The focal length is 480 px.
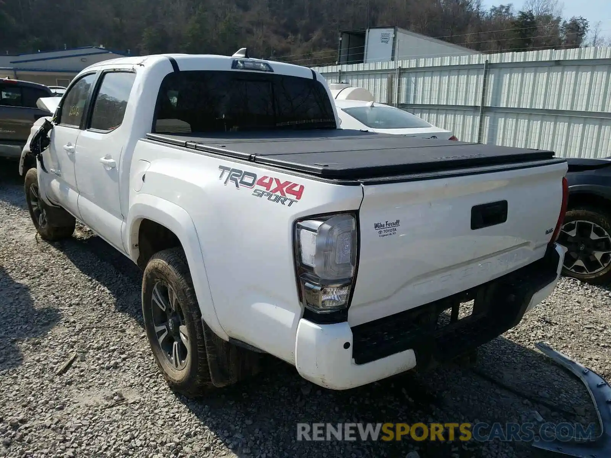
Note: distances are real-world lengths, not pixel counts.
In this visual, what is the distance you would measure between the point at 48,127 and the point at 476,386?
4652 millimetres

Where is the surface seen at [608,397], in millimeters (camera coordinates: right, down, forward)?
(1904, 1062, 3031)

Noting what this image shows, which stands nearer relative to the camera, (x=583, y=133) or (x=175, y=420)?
(x=175, y=420)

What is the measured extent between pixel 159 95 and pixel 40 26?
249ft

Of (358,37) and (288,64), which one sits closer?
(288,64)

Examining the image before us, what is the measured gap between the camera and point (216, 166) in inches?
97.7

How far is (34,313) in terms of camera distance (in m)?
4.06

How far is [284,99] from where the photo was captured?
428 cm

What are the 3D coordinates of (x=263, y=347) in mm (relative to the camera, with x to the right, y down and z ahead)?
(-197, 552, 2252)

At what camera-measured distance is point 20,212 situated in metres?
7.45

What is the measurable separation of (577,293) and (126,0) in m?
82.5

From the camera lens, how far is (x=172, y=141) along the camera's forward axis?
2.96m

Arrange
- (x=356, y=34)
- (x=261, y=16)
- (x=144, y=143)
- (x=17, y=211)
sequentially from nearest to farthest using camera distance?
(x=144, y=143) → (x=17, y=211) → (x=356, y=34) → (x=261, y=16)

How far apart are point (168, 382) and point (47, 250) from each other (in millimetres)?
3464

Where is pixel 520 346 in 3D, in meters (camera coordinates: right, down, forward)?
(1.66, 0.90, 3.72)

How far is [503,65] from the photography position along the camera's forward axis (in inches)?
464

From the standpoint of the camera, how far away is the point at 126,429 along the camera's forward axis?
273 centimetres

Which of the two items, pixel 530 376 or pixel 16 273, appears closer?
pixel 530 376

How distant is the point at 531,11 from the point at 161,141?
56675 mm

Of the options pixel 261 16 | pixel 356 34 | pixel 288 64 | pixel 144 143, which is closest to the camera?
pixel 144 143

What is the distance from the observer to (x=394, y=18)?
64.9 m

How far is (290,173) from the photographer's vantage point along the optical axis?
211 cm

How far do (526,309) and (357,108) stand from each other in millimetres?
6685
